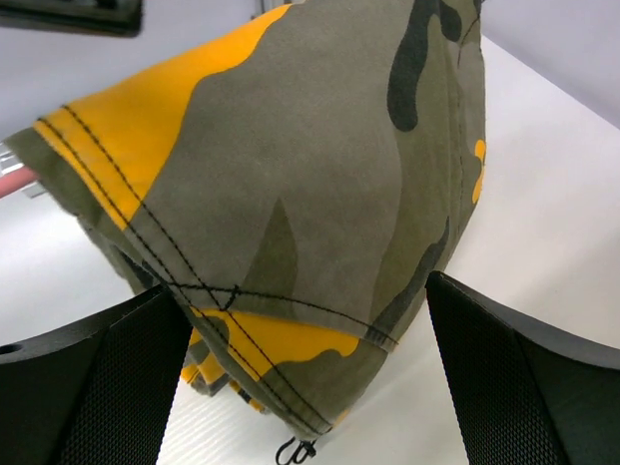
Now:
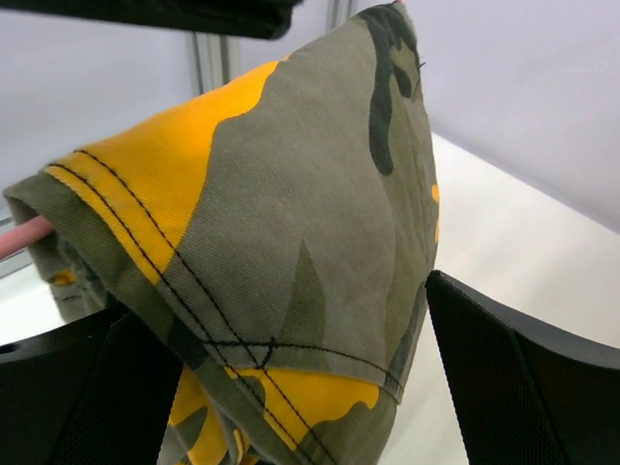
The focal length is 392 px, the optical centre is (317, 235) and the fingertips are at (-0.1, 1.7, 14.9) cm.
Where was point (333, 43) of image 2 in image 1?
out of view
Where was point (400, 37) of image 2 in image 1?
out of view
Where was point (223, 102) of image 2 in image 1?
[210, 56]
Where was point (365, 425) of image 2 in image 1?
[339, 369]
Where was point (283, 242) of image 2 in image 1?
[256, 200]
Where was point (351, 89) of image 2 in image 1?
[373, 35]
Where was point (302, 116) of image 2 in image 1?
[301, 68]
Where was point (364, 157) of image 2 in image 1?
[375, 112]
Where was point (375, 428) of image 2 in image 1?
[351, 372]
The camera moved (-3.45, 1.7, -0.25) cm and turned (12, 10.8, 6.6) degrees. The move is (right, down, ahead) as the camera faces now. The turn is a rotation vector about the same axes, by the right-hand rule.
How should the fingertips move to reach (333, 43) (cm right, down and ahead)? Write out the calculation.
Same point in image 1: out of view, so can't triangulate
Depth by eye ~ 19.5 cm
Right of the camera = (x - centre x) * depth / focal length = (333 - 317) * 19.5 / 392 = 0.8 cm
Down from the camera = (y - centre y) * depth / focal length = (43 - 235) * 19.5 / 392 = -9.6 cm
Offset = (right, down, depth) - fingertips = (0.8, -9.6, 19.5) - (-0.1, 1.7, 14.9) = (0.9, -11.3, 4.6) cm
Would the fingertips close on that exact spot? no
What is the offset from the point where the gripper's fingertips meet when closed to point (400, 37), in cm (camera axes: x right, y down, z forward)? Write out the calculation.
Same point in image 1: out of view, so can't triangulate
Depth by eye ~ 23.6 cm
Right of the camera ~ 5.1 cm
Down from the camera ~ -12.1 cm
Offset = (right, down, depth) - fingertips = (5.1, -12.1, 23.6) - (-0.1, 1.7, 14.9) = (5.2, -13.8, 8.7) cm
Would the fingertips close on that exact spot? no
